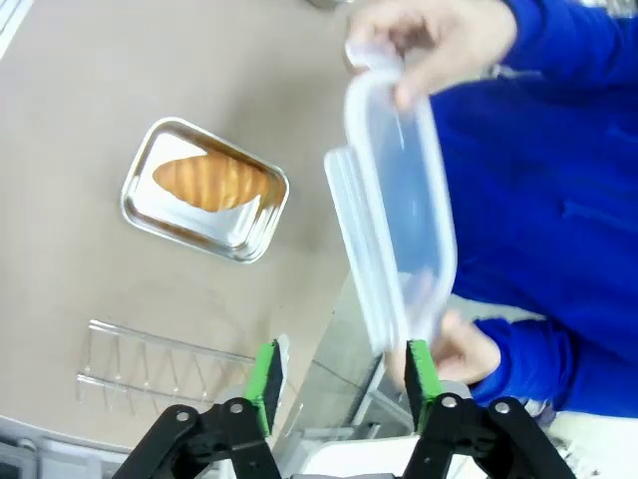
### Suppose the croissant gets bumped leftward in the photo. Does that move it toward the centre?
no

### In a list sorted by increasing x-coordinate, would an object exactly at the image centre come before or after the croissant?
after

